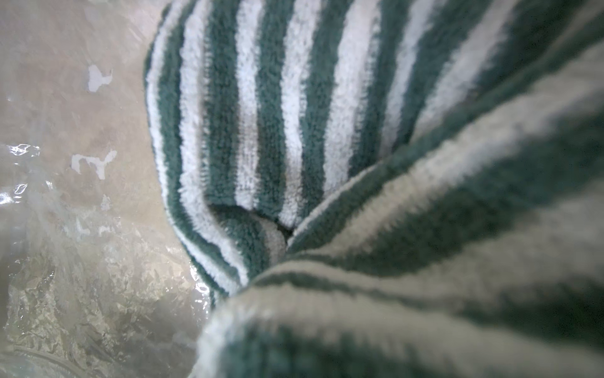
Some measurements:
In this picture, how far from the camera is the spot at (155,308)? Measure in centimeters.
around 17.3 centimeters
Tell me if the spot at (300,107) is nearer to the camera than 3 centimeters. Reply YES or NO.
NO
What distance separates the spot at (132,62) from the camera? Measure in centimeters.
around 16.0 centimeters
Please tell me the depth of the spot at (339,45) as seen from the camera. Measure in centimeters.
around 6.3 centimeters
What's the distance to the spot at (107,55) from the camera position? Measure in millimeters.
around 167 millimeters
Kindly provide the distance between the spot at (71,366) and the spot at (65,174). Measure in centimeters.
around 18.1 centimeters
